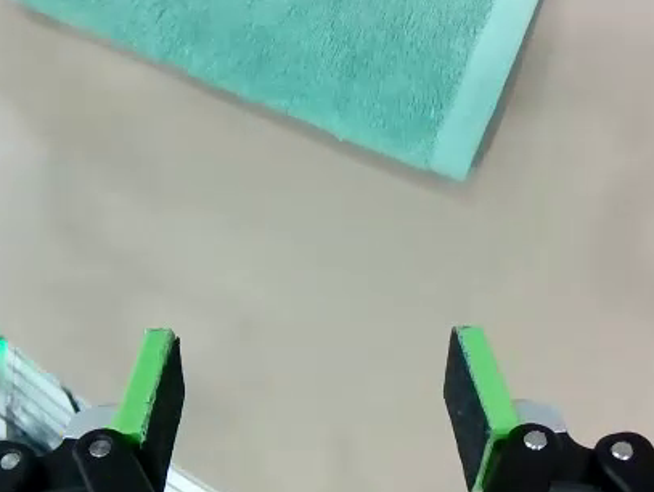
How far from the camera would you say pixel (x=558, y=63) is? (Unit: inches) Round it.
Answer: Depth: 10 inches.
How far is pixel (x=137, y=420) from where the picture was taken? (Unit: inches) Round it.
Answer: Maybe 4 inches.
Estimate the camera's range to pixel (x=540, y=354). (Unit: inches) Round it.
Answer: Somewhere near 12 inches.
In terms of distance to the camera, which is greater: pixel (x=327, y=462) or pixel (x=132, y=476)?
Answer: That would be pixel (x=327, y=462).
